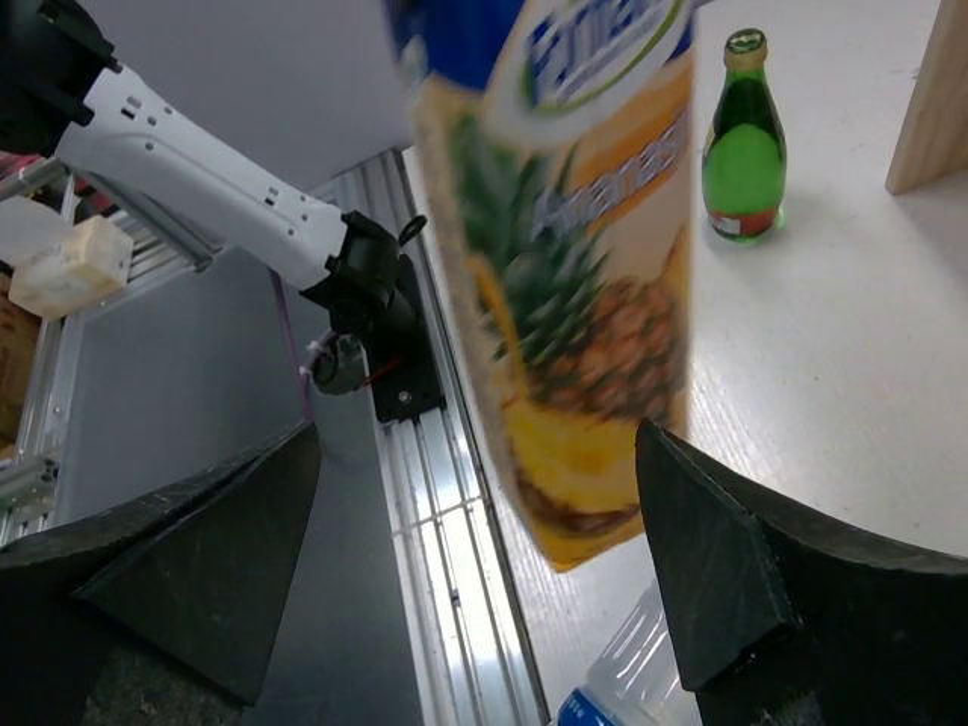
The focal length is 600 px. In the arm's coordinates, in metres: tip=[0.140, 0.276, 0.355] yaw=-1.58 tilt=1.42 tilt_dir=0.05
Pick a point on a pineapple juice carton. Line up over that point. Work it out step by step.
Pineapple juice carton: pixel (552, 129)
Spot straight below the gripper: (565, 526)
Gap right in the picture ≈ 0.031 m, ignoring height (the point only appears left of the landing spot because of the viewpoint)
Gap up in the picture ≈ 0.060 m
Picture right, in the arm's axes = (cos(yaw), sin(yaw)) = (cos(-1.58), sin(-1.58)) = (-0.009, -1.000)
Picture up, in the arm's axes = (-sin(yaw), cos(yaw)) = (1.000, -0.009)
Move = gap right · picture right + gap up · picture up = 0.031 · (-0.009, -1.000) + 0.060 · (1.000, -0.009) = (0.060, -0.032) m
Goal = tip + move = (0.140, 0.276) + (0.060, -0.032) = (0.200, 0.244) m
Length of the move = √(0.060² + (-0.032)²) = 0.068 m
Lined up before the move (within 0.02 m)? 0.068 ≥ 0.02, so no
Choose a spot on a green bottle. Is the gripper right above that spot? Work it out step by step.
Green bottle: pixel (744, 158)
Spot straight below the gripper: (565, 526)
Gap right in the picture ≈ 0.124 m
Gap up in the picture ≈ 0.319 m
Picture right, in the arm's axes = (cos(yaw), sin(yaw)) = (cos(-1.58), sin(-1.58)) = (-0.009, -1.000)
Picture up, in the arm's axes = (-sin(yaw), cos(yaw)) = (1.000, -0.009)
Move = gap right · picture right + gap up · picture up = 0.124 · (-0.009, -1.000) + 0.319 · (1.000, -0.009) = (0.318, -0.127) m
Goal = tip + move = (0.140, 0.276) + (0.318, -0.127) = (0.458, 0.149) m
Length of the move = √(0.318² + (-0.127)²) = 0.342 m
Lined up (within 0.02 m)? 0.342 ≥ 0.02, so no
